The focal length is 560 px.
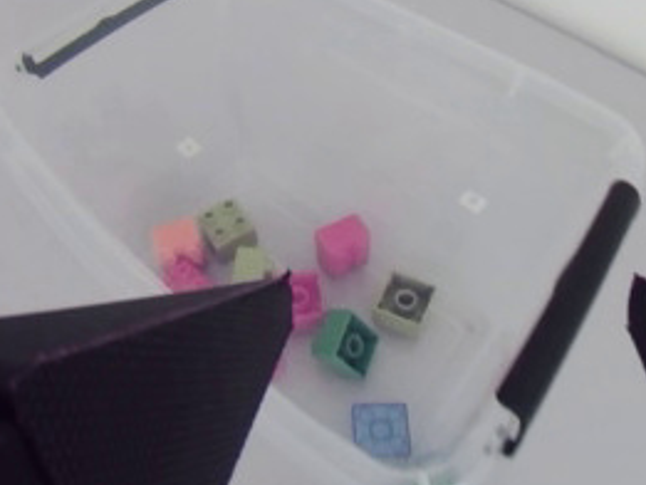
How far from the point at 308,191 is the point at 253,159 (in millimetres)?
57

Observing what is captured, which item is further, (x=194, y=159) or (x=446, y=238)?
(x=194, y=159)

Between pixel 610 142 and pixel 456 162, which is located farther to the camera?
pixel 456 162

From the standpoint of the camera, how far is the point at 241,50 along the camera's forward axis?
36.1cm

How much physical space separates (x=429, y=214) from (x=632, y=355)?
0.568 feet

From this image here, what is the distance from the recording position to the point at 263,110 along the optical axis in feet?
1.271

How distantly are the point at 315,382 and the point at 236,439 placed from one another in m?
0.259

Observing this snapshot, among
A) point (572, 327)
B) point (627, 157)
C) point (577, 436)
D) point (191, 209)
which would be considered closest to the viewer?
point (572, 327)

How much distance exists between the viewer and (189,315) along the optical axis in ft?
0.249

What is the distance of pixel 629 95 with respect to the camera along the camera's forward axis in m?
0.480

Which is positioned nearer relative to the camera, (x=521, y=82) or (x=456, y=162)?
(x=521, y=82)

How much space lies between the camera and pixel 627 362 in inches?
13.18

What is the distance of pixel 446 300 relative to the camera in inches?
14.57

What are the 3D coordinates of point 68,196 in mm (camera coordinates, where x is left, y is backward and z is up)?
(99, -202, 13)

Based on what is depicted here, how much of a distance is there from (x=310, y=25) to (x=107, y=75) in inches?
5.04

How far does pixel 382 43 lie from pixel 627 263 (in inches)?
9.91

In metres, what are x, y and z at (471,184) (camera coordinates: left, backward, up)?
(-0.079, -0.292, 0.031)

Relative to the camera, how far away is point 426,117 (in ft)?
0.942

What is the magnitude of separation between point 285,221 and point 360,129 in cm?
10.7

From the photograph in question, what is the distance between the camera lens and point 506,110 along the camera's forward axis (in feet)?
0.818

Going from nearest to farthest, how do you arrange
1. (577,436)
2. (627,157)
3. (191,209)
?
(627,157) → (577,436) → (191,209)

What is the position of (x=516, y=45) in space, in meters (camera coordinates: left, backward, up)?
(-0.193, -0.522, 0.199)

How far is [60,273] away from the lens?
0.390m
